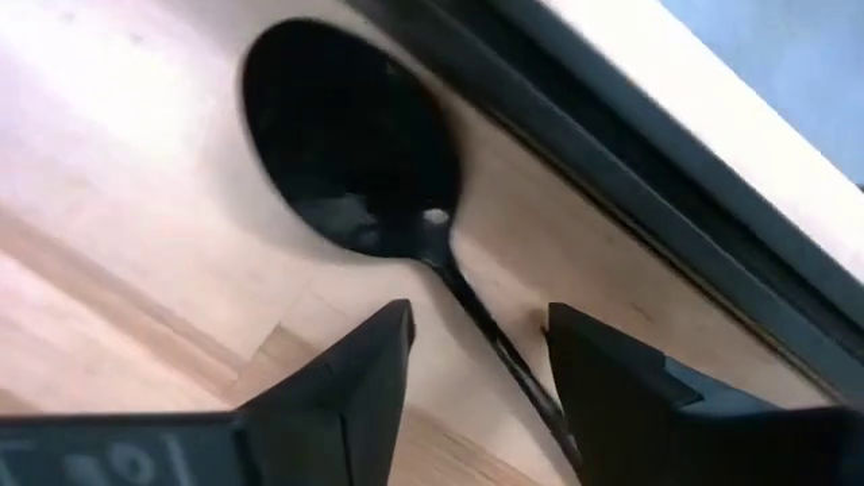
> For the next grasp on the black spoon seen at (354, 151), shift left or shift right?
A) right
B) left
B
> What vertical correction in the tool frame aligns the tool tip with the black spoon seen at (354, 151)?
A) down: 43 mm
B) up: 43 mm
B
